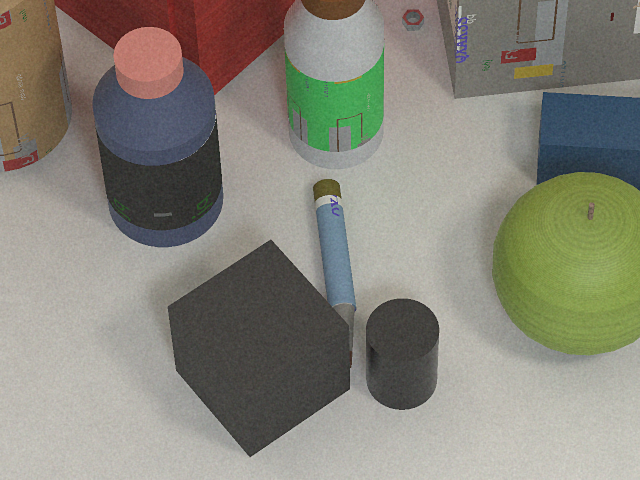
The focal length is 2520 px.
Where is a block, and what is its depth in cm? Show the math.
Pixel: (260, 347)
Edges: (214, 277), (309, 416)
Apparent span = √((309 - 214)² + (416 - 277)²) = 168 px
Physical span ≈ 7.9 cm
Distance from the camera = focal length × physical span / apparent span = 2520 × 7.9 / 168 = 118.5 cm
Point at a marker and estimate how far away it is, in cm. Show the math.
Pixel: (335, 252)
Edges: (324, 275), (351, 271)
Apparent span = √((351 - 324)² + (275 - 271)²) = 27 px
Physical span ≈ 1.3 cm
Distance from the camera = focal length × physical span / apparent span = 2520 × 1.3 / 27 = 121.3 cm
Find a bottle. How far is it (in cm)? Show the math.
Pixel: (158, 141)
Edges: (98, 145), (217, 128)
Apparent span = √((217 - 98)² + (145 - 128)²) = 120 px
Physical span ≈ 5.4 cm
Distance from the camera = focal length × physical span / apparent span = 2520 × 5.4 / 120 = 113.4 cm
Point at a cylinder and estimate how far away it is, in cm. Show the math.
Pixel: (402, 353)
Edges: (366, 354), (437, 354)
Apparent span = 437 - 366 = 71 px
Physical span ≈ 3.1 cm
Distance from the camera = focal length × physical span / apparent span = 2520 × 3.1 / 71 = 110.0 cm
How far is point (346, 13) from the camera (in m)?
1.124
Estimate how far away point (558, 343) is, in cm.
111.9
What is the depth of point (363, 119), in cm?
118.4
